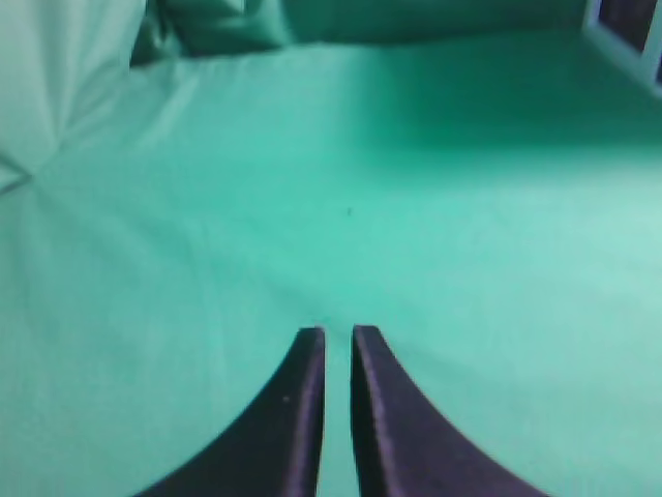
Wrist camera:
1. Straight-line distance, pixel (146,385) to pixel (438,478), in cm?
25.1 cm
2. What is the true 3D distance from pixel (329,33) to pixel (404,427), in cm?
68.6 cm
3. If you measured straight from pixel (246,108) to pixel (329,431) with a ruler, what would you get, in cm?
40.6 cm
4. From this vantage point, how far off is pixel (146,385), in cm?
28.0 cm
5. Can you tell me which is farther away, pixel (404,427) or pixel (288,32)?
pixel (288,32)
